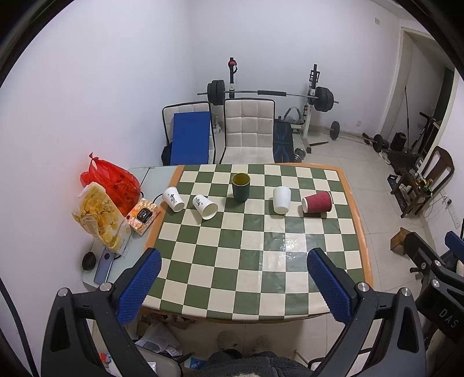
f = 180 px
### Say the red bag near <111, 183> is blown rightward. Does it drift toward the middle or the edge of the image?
the middle

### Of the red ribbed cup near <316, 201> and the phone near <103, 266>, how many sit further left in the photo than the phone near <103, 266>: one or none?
none

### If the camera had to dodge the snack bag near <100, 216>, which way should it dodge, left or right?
right

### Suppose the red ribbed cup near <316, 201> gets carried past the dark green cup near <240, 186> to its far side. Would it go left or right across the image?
left

